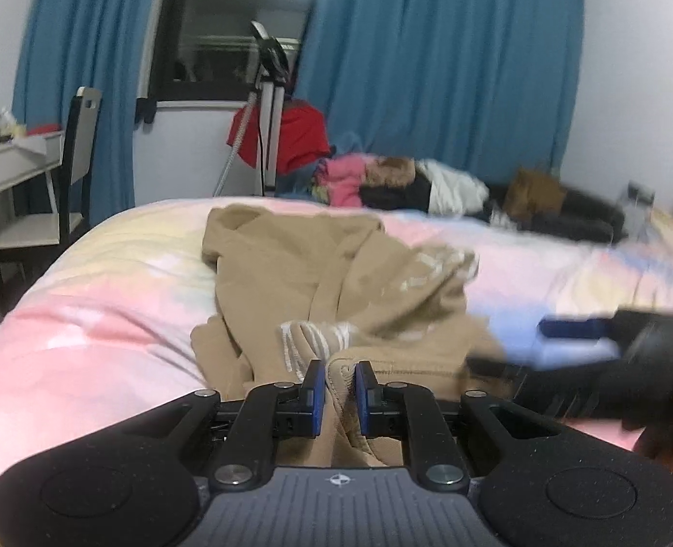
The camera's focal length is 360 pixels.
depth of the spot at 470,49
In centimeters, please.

149.8 centimeters

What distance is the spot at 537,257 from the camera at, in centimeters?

65.4 centimeters

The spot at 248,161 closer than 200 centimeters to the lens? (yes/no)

Yes

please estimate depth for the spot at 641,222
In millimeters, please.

1325 millimeters

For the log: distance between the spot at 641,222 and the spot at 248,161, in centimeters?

187.9 centimeters

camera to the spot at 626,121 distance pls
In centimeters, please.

136.6 centimeters

